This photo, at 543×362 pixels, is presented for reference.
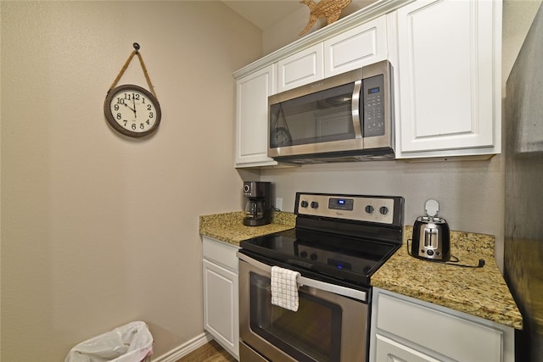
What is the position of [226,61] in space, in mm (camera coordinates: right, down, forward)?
(-391, -1049, 1959)

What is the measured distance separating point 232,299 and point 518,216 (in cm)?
152

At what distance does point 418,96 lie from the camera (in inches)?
42.7

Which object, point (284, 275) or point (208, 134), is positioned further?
point (208, 134)

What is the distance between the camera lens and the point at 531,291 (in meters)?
0.68

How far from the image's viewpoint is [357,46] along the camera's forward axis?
1272mm

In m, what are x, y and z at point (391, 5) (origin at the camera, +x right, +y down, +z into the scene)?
(0.61, -0.90, 1.14)

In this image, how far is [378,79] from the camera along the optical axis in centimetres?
115

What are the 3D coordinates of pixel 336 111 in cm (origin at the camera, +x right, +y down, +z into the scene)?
(38, -40, 130)

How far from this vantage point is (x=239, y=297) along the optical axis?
4.66 feet

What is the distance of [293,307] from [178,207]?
1065mm

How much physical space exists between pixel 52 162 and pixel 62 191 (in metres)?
0.16

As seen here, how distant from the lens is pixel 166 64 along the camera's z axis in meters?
1.59

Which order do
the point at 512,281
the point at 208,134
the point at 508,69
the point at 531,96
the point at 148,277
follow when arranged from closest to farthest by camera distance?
the point at 531,96 < the point at 512,281 < the point at 508,69 < the point at 148,277 < the point at 208,134

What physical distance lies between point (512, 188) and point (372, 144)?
58 cm

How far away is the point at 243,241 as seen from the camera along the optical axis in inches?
56.2

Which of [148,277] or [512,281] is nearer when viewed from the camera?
[512,281]

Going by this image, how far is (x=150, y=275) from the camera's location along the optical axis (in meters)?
1.51

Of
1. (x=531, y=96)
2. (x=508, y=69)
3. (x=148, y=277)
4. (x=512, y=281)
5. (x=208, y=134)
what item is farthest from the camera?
(x=208, y=134)

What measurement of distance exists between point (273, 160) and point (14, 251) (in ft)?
4.86

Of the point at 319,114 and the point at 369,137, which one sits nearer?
the point at 369,137

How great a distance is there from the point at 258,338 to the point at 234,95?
1862 millimetres

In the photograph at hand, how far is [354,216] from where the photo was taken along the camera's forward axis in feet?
4.97
